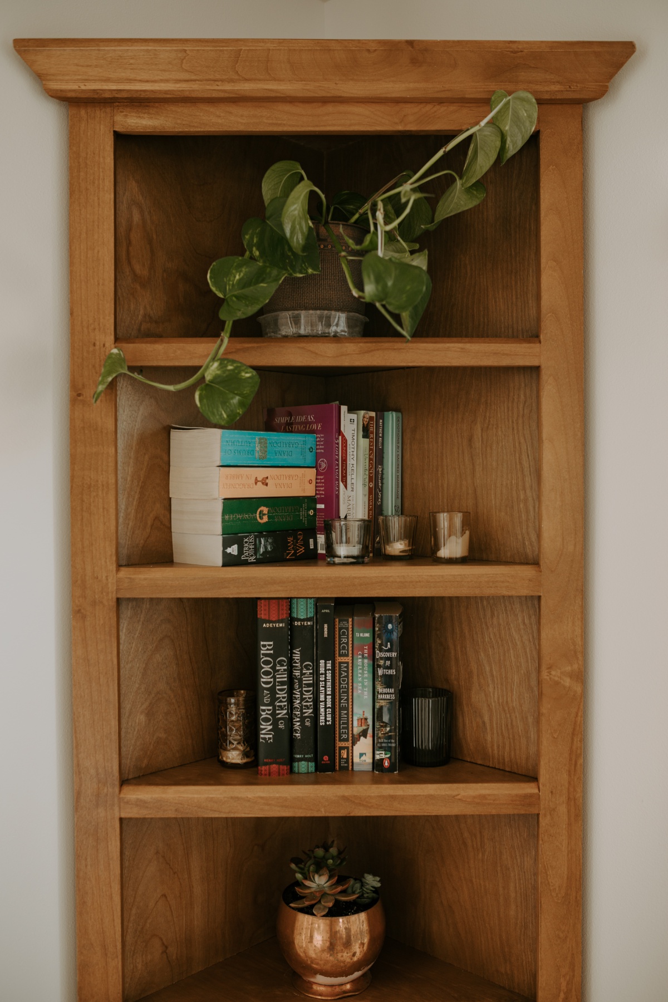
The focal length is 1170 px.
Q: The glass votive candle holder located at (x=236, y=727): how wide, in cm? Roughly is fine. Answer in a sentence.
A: I'd estimate 5 cm.
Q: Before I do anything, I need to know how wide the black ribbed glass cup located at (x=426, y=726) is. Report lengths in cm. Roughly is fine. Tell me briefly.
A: Something like 6 cm.
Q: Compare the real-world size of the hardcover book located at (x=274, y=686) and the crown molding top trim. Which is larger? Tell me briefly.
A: the crown molding top trim
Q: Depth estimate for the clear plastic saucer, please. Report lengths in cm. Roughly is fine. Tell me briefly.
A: 141 cm or so.
